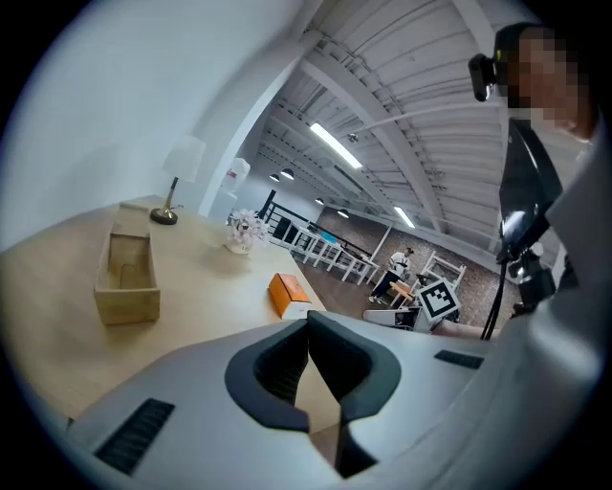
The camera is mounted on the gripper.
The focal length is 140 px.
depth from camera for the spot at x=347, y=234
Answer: Looks like 496.9 centimetres.
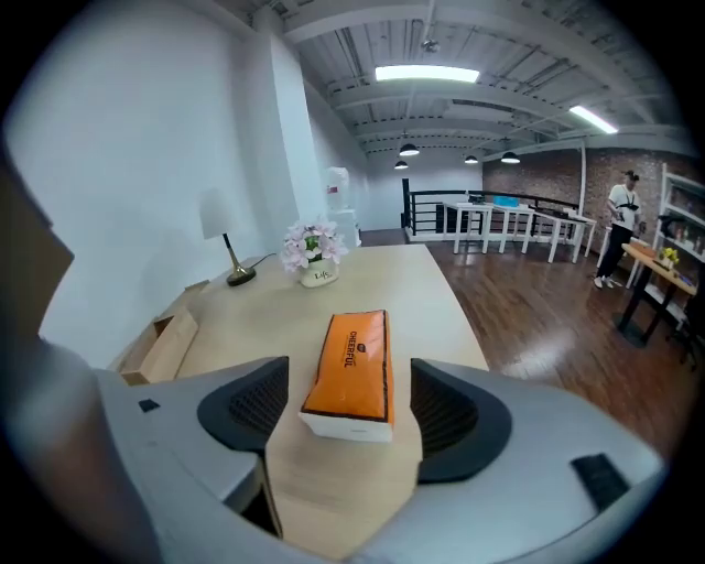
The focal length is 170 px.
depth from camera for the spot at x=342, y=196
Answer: Looks like 162.8 centimetres.
